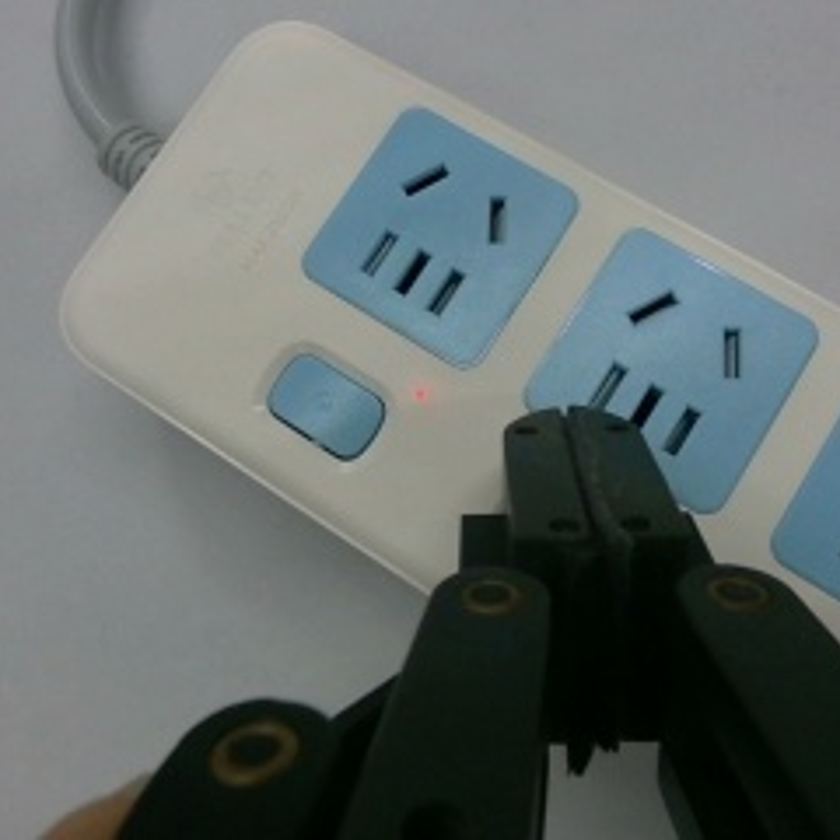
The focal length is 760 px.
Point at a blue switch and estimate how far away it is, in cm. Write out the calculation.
Position in the image: (327, 400)
Endpoints: (278, 375), (373, 435)
Size in pixels = √((373 − 278)² + (435 − 375)²) = 112 px
Real size ≈ 1.8 cm
Distance from the camera = focal length × real size ÷ size in pixels = 760 × 1.8 ÷ 112 = 12.2 cm
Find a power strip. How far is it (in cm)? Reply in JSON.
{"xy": [253, 246], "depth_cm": 12.4}
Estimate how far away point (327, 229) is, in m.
0.12
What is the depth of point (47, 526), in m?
0.15
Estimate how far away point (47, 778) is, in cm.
13.9
